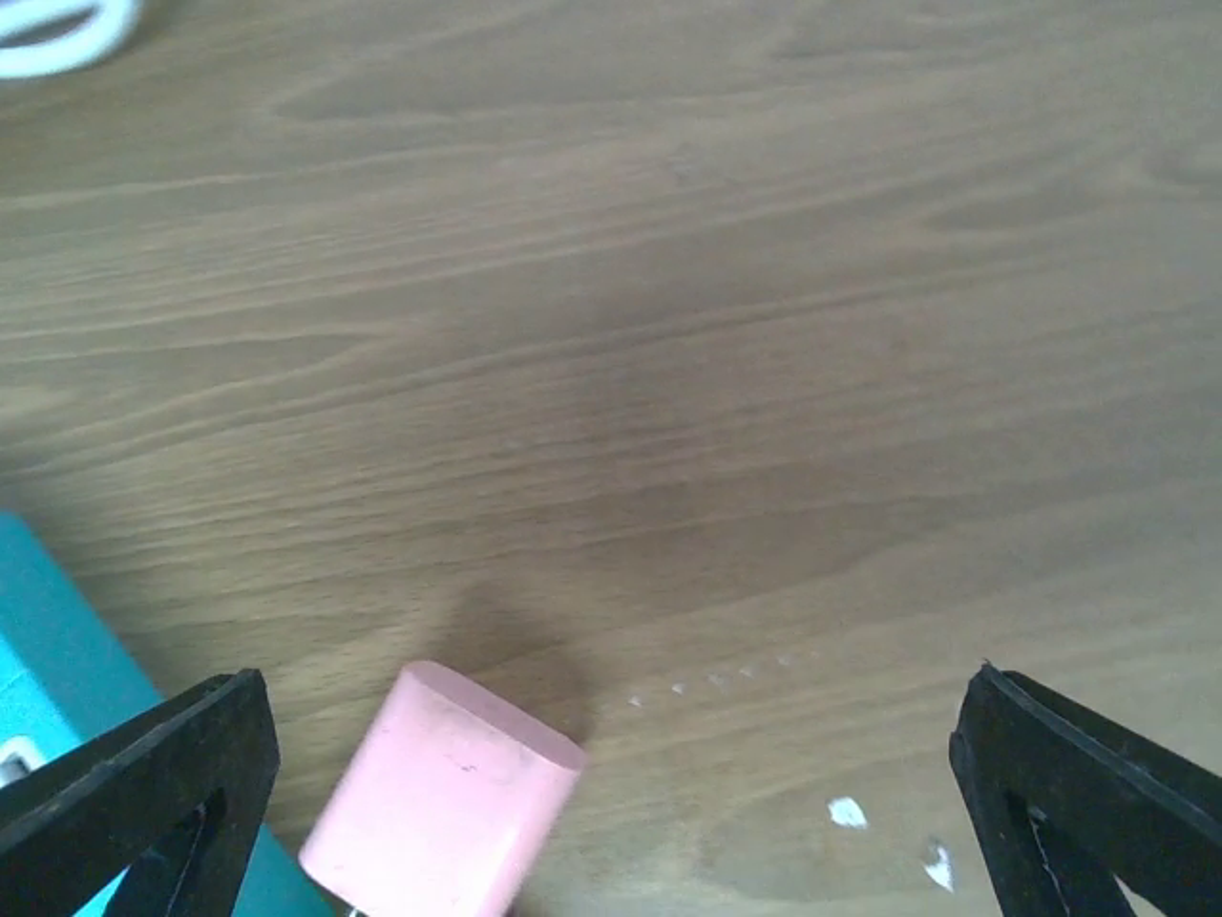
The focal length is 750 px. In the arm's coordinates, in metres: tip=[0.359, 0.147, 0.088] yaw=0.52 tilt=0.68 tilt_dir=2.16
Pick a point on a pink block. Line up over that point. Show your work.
Pink block: pixel (447, 801)
Going straight down, the gripper lands at: (639, 678)
Offset right in the image ~ -0.036 m
Offset up in the image ~ -0.021 m
Image right, in the arm's axes = (cos(yaw), sin(yaw)) = (cos(0.52), sin(0.52)) = (0.868, 0.497)
Image up, in the arm's axes = (-sin(yaw), cos(yaw)) = (-0.497, 0.868)
Move = offset right * image right + offset up * image up = -0.036 * (0.868, 0.497) + (-0.021) * (-0.497, 0.868) = (-0.021, -0.036) m
Goal = tip + move = (0.359, 0.147) + (-0.021, -0.036) = (0.338, 0.111) m
Length of the move = sqrt((-0.021)**2 + (-0.036)**2) = 0.042 m
Lined up already (within 0.02 m)? 0.042 >= 0.02, so no
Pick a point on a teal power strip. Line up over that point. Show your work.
Teal power strip: pixel (69, 679)
Going straight down, the gripper lands at: (639, 678)
Offset right in the image ~ -0.118 m
Offset up in the image ~ 0.002 m
Image right, in the arm's axes = (cos(yaw), sin(yaw)) = (cos(0.52), sin(0.52)) = (0.868, 0.497)
Image up, in the arm's axes = (-sin(yaw), cos(yaw)) = (-0.497, 0.868)
Move = offset right * image right + offset up * image up = -0.118 * (0.868, 0.497) + 0.002 * (-0.497, 0.868) = (-0.103, -0.057) m
Goal = tip + move = (0.359, 0.147) + (-0.103, -0.057) = (0.256, 0.090) m
Length of the move = sqrt((-0.103)**2 + (-0.057)**2) = 0.118 m
Lined up already (within 0.02 m)? 0.118 >= 0.02, so no
